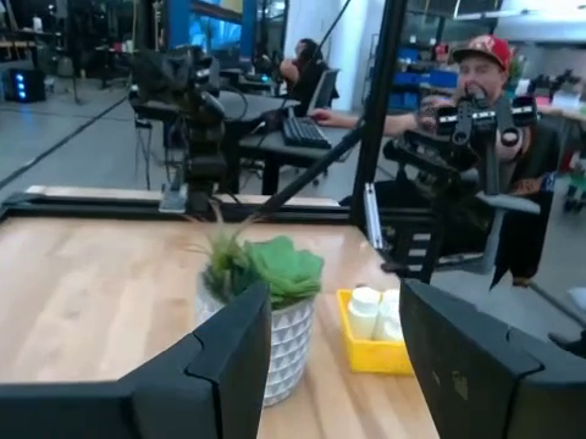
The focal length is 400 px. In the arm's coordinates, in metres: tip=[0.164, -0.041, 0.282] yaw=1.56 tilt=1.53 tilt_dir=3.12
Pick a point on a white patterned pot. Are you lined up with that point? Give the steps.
White patterned pot: pixel (291, 318)
Spot straight below the gripper: below the picture
Offset right in the picture ≈ 0.008 m
Offset up in the picture ≈ 0.232 m
Picture right, in the arm's axes = (cos(yaw), sin(yaw)) = (cos(1.56), sin(1.56)) = (0.011, 1.000)
Picture up, in the arm's axes = (-sin(yaw), cos(yaw)) = (-1.000, 0.011)
Move = offset right · picture right + offset up · picture up = 0.008 · (0.011, 1.000) + 0.232 · (-1.000, 0.011) = (-0.232, 0.011) m
Goal = tip + move = (0.164, -0.041) + (-0.232, 0.011) = (-0.068, -0.030) m
Length of the move = √((-0.232)² + 0.011²) = 0.232 m
Lined up (within 0.02 m)? 0.232 ≥ 0.02, so no
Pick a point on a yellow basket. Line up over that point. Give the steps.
Yellow basket: pixel (379, 357)
Spot straight below the gripper: below the picture
Offset right in the picture ≈ 0.127 m
Offset up in the picture ≈ 0.289 m
Picture right, in the arm's axes = (cos(yaw), sin(yaw)) = (cos(1.56), sin(1.56)) = (0.011, 1.000)
Picture up, in the arm's axes = (-sin(yaw), cos(yaw)) = (-1.000, 0.011)
Move = offset right · picture right + offset up · picture up = 0.127 · (0.011, 1.000) + 0.289 · (-1.000, 0.011) = (-0.288, 0.130) m
Goal = tip + move = (0.164, -0.041) + (-0.288, 0.130) = (-0.124, 0.089) m
Length of the move = √((-0.288)² + 0.130²) = 0.316 m
Lined up before the move (within 0.02 m)? 0.316 ≥ 0.02, so no
